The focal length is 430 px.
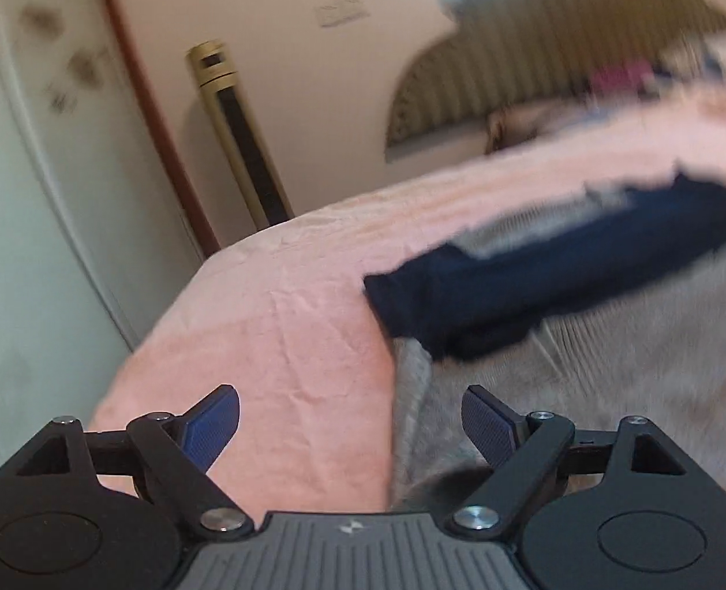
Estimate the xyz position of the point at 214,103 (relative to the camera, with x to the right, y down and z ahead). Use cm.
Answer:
(-43.0, -56.1, 113.5)

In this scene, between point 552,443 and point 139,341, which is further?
point 139,341

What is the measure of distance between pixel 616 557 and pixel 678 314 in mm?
242

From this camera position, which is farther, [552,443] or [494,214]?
[494,214]

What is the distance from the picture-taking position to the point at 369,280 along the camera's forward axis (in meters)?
0.406

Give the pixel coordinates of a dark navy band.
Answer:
(558, 274)

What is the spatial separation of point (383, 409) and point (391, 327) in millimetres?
75

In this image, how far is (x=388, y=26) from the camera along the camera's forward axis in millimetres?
1293

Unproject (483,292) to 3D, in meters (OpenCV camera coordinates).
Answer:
(0.086, -0.001, 0.303)

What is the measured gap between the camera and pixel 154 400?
355 mm

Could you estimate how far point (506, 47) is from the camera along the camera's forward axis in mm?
1312

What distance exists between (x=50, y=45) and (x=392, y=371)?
3.882 ft

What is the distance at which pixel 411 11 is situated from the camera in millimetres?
1280

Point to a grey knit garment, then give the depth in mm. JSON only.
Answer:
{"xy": [674, 366], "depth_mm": 191}

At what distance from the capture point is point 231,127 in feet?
3.845

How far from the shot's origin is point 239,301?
49.9 centimetres

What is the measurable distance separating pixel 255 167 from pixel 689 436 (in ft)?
4.129

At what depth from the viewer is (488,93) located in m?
1.379

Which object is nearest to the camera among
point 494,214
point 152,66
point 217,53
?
point 494,214
